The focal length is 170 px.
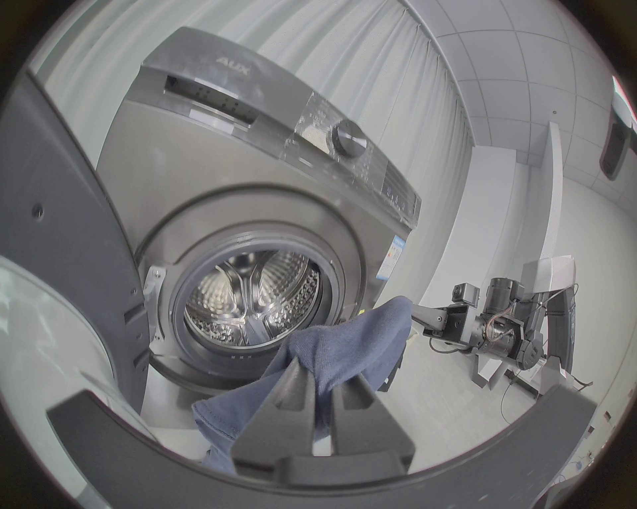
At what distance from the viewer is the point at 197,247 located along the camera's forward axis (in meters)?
0.20

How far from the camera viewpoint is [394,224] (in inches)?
14.59

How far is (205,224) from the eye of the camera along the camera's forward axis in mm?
193

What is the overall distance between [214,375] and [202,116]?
0.43m

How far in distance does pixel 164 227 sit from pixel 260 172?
0.14 m

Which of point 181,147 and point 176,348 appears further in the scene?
point 176,348

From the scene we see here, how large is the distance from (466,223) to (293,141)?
2.64 m

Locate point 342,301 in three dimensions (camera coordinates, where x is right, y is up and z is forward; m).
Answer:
(0.056, -0.111, 0.388)

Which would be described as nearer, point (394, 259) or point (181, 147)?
point (181, 147)

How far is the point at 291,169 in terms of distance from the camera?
0.697 feet

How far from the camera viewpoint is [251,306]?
0.59m

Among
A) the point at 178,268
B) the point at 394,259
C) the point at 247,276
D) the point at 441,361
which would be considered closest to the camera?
the point at 178,268

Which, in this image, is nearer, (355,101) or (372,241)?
(372,241)

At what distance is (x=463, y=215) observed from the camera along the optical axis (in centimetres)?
189.4

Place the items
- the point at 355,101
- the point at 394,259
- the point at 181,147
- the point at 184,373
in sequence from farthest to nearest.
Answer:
the point at 355,101, the point at 394,259, the point at 184,373, the point at 181,147

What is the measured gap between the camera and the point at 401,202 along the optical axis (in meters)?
0.35

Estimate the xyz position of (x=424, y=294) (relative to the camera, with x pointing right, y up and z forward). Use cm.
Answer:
(145.4, -55.6, 211.1)

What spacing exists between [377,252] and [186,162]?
37.2 centimetres

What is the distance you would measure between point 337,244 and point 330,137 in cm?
17.9

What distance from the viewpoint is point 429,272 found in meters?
1.94

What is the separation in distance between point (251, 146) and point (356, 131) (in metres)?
0.16

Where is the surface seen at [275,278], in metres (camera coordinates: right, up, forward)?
(-0.157, -0.088, 0.609)

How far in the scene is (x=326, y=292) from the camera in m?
0.36
